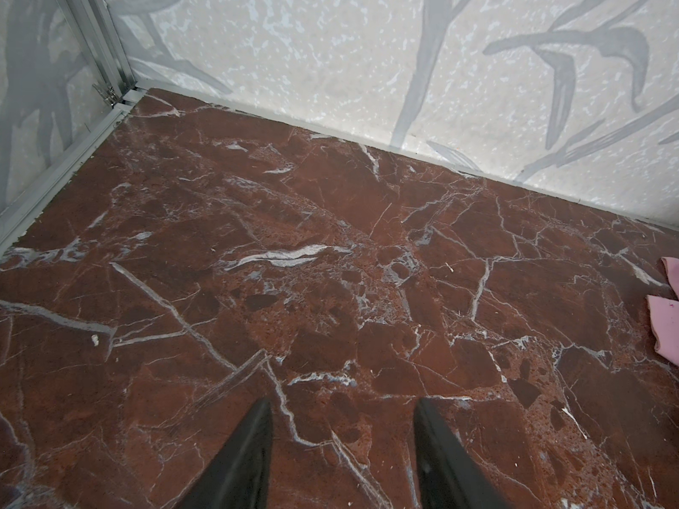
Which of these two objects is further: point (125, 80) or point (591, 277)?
point (125, 80)

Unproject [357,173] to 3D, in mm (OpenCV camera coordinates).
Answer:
(23, -96, 360)

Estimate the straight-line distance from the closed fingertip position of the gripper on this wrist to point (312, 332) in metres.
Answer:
0.161

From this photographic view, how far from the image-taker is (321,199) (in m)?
0.329

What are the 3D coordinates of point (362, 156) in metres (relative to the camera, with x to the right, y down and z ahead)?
(0.031, -0.121, 0.377)

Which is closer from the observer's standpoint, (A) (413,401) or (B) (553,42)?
(A) (413,401)

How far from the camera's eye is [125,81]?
390 mm

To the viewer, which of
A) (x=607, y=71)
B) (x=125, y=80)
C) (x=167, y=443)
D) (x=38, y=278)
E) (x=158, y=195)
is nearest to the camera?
(x=167, y=443)

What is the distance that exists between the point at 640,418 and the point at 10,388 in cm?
51.9

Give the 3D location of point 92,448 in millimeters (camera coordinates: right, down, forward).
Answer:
(-160, 118, 190)

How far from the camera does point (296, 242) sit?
29.5cm

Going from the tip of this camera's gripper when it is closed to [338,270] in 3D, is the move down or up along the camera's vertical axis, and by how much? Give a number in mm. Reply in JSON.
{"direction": "up", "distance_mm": 36}

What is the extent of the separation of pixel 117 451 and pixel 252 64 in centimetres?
39.4

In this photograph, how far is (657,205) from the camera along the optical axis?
1.448 ft

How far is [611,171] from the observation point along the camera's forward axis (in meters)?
0.409

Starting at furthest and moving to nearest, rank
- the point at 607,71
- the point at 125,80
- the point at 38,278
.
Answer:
the point at 125,80 > the point at 607,71 > the point at 38,278

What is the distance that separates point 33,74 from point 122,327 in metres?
0.289

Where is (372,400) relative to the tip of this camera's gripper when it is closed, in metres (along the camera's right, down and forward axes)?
(0.025, 0.061, 0.139)

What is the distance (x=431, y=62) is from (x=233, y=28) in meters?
0.238

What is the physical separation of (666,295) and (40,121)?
77.7 centimetres

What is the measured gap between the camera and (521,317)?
11.78 inches

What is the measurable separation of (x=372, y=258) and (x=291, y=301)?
95 millimetres

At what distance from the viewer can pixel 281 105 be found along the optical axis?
40.7 cm

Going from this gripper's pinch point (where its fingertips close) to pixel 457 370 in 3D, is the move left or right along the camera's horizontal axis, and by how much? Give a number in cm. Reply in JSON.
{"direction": "right", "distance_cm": 10.6}

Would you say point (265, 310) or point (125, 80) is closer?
point (265, 310)

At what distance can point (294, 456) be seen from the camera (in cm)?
20.6

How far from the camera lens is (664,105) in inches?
13.16
